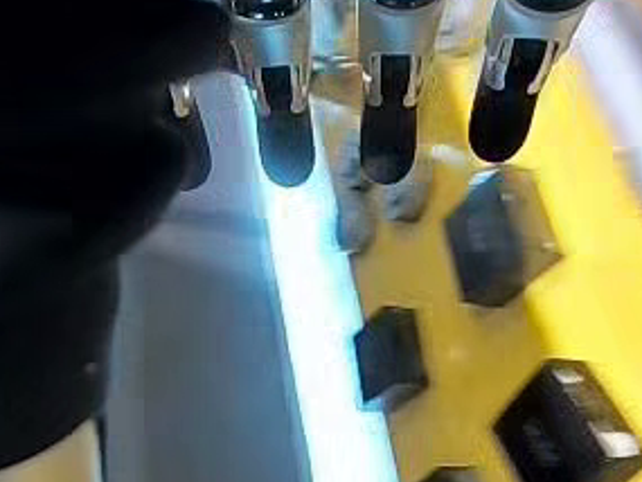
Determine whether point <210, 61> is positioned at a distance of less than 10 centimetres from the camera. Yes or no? yes
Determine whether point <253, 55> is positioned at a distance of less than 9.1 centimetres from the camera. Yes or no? no
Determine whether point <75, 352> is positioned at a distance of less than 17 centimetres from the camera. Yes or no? yes
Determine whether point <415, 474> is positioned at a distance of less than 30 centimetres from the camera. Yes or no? no
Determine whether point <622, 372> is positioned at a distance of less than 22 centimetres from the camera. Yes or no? no
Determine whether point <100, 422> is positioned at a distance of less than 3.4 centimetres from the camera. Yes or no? no
